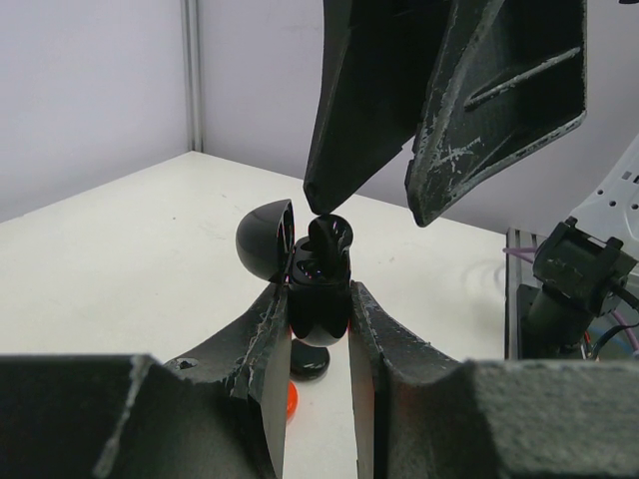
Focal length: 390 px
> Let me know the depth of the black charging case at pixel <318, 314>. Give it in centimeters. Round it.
The black charging case at pixel <318, 314> sits about 12 centimeters away.
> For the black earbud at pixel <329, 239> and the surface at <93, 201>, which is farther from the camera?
The surface at <93, 201> lies farther out.
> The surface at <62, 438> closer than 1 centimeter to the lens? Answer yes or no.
no
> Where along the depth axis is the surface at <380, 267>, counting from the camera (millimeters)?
The surface at <380, 267> sits about 576 millimeters away.
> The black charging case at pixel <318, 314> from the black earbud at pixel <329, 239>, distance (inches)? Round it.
They're about 1 inch apart.
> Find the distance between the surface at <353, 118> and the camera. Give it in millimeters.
Around 144 millimeters.
